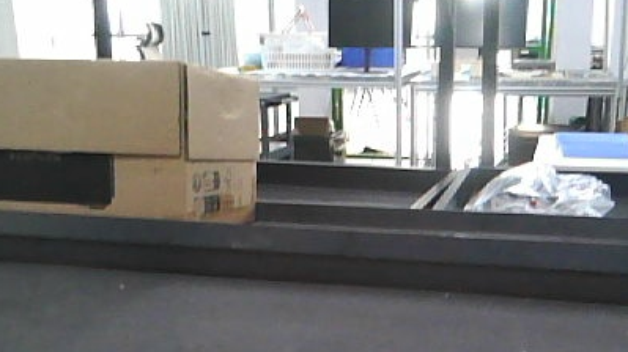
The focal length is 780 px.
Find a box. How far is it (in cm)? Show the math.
Location: (90, 137)
Edge pixels: (69, 212), (76, 61)
Apparent span = √((76 - 69)² + (212 - 61)²) = 151 px
True span ≈ 21.9 cm
Distance from the camera = focal length × true span / apparent span = 780 × 21.9 / 151 = 113.1 cm
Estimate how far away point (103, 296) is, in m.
1.02
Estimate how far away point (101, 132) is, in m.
1.11
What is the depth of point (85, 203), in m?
1.14
